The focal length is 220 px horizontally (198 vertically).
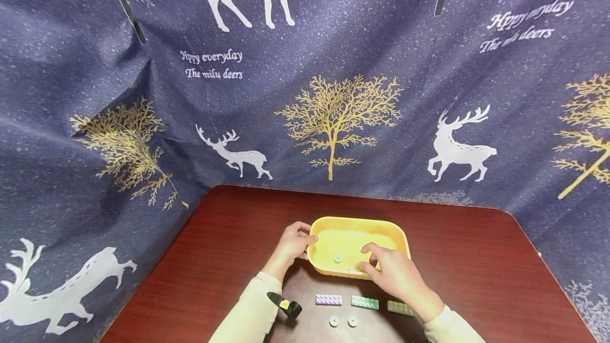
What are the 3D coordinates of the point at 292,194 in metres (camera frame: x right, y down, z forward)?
(-0.051, 0.093, 0.824)

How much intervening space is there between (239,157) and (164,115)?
0.747ft

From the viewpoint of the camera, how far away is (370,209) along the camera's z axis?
0.734 metres

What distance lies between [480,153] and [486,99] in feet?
0.518

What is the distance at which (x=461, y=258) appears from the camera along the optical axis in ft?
1.879

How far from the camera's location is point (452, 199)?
698 millimetres

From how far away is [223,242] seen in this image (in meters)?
0.656

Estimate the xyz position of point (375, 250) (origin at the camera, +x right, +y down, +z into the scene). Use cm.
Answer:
(14.6, 18.7, 47.7)

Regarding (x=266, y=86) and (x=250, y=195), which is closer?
(x=266, y=86)

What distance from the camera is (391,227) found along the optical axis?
22.69 inches

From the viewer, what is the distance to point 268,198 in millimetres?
806

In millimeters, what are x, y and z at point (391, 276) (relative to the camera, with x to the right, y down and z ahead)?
(165, 224, 430)

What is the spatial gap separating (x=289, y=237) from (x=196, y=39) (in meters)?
0.498

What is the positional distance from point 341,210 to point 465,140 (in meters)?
0.409

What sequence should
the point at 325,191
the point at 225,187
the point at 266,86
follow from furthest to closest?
1. the point at 225,187
2. the point at 325,191
3. the point at 266,86

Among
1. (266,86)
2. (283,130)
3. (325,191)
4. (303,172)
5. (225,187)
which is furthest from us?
(225,187)

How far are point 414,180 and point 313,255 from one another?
1.266ft

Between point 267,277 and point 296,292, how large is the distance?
0.131 m

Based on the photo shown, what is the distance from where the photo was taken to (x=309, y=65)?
16.40 inches

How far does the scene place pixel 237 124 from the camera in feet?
1.790

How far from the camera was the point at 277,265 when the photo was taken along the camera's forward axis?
46.5 centimetres

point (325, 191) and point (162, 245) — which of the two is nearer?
point (162, 245)

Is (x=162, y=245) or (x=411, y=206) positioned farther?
(x=411, y=206)
